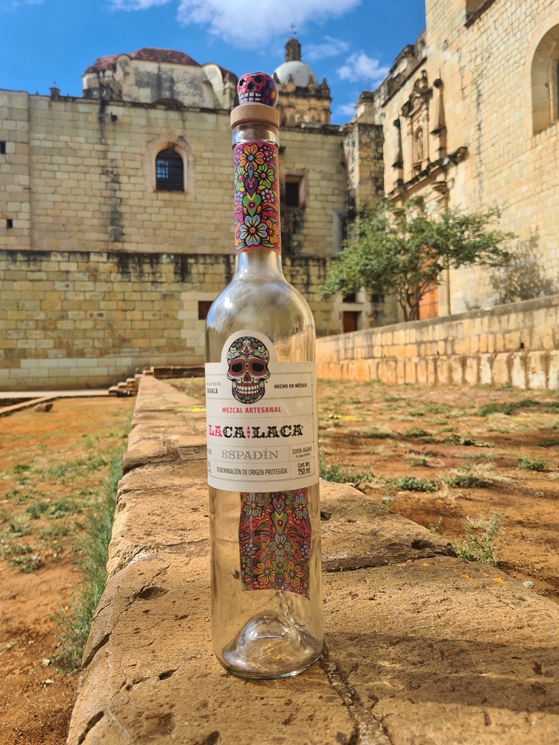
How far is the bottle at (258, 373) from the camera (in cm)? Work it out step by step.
Edge pixels: (250, 73), (270, 677)
True size ≈ 39.0 cm
Size in pixels = √((270 - 250)² + (677 - 73)²) = 604 px
Focal length ≈ 560 px
Distance from the camera = focal length × true size / size in pixels = 560 × 39.0 / 604 = 36.2 cm
